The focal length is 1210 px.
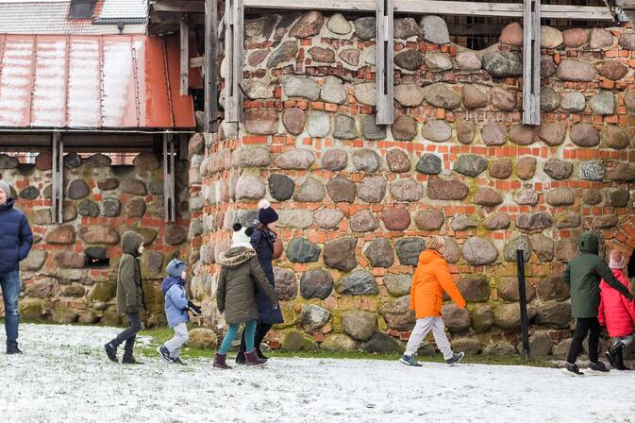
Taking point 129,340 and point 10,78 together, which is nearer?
point 129,340

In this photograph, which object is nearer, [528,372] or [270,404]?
[270,404]

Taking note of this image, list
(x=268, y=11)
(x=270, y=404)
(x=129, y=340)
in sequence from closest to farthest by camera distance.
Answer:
(x=270, y=404) < (x=129, y=340) < (x=268, y=11)

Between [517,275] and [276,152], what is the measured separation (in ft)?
8.94

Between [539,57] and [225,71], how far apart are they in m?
3.20

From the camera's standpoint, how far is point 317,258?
1179 centimetres

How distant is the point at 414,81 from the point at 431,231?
4.95ft

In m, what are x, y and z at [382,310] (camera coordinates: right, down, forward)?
(0.64, 0.96, 11.84)

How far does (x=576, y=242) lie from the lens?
12318 millimetres

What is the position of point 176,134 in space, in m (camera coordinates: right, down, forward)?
(-1.81, -0.99, 15.44)

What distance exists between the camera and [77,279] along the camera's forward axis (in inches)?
598

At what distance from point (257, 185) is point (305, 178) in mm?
491

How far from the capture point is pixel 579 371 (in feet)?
34.9

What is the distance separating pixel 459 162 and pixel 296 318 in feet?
7.47

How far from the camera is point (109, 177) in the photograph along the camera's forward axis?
608 inches

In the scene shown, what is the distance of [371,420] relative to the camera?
24.2 feet

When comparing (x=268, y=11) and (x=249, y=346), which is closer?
(x=249, y=346)

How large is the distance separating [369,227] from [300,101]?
1.41 meters

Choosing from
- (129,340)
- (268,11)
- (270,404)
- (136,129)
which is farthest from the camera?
(136,129)

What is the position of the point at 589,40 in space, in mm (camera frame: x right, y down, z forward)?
(2809, -1772, 12523)

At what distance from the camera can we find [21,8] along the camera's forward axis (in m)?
33.9

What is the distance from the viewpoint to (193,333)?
1172cm

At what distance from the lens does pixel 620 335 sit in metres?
11.0
